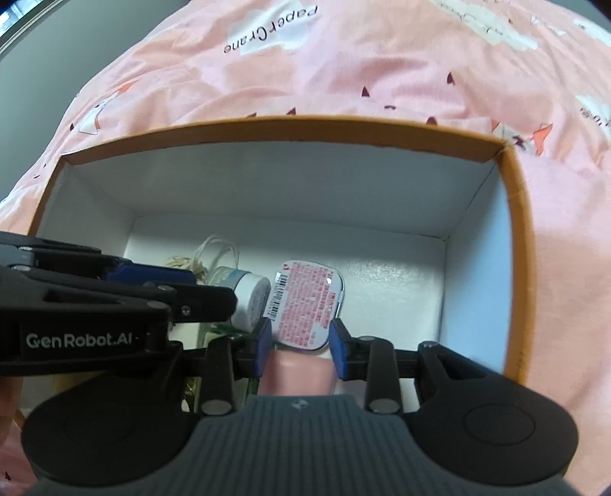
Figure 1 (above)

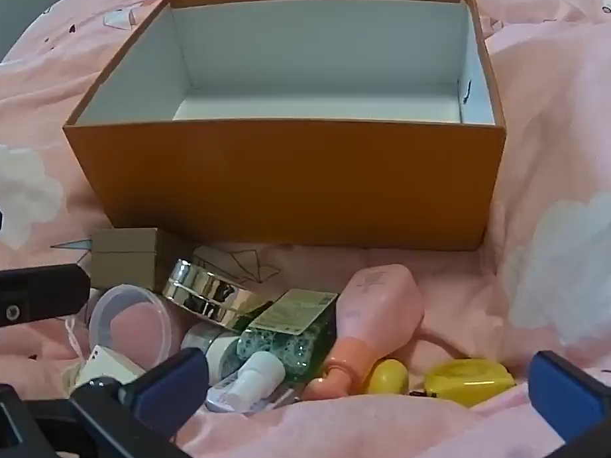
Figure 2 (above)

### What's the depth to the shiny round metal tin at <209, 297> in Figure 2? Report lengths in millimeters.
301 mm

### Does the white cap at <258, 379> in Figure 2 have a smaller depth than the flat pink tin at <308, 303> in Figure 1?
nope

